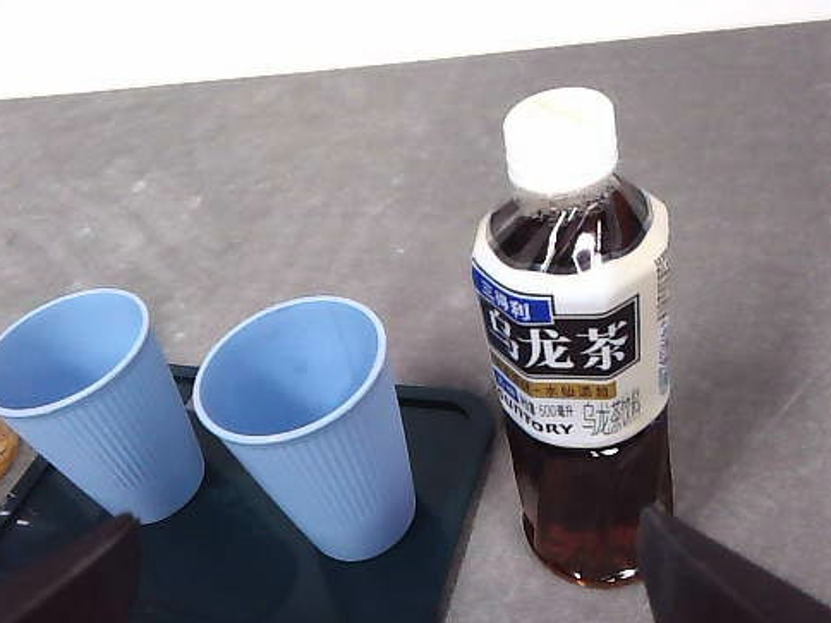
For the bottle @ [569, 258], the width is 2.2 inches.
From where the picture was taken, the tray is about 14.7 inches away.
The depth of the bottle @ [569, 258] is 8.7 inches.
